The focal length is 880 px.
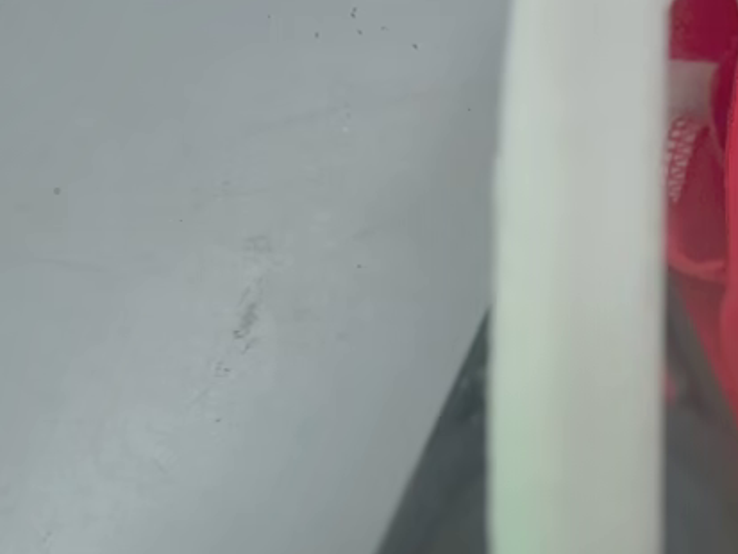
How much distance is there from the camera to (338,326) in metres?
0.486

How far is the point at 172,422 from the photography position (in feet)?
1.619

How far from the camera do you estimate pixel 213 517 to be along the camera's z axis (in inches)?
19.57

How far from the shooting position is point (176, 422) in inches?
19.42

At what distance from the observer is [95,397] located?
0.495m

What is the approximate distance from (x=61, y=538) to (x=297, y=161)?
228 mm

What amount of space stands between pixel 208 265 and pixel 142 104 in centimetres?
9.0

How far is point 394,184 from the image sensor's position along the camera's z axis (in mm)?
479

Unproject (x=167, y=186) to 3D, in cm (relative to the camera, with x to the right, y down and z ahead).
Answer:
(-9.9, -4.7, 48.6)

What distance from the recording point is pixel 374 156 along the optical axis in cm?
48.0

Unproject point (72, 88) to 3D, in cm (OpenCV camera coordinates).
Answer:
(-14.7, -9.8, 49.5)

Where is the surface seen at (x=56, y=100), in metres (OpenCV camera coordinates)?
(-0.155, -0.091, 0.496)

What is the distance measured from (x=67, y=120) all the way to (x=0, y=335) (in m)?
0.113

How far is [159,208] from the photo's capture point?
0.486 meters

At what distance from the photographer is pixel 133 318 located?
488 mm
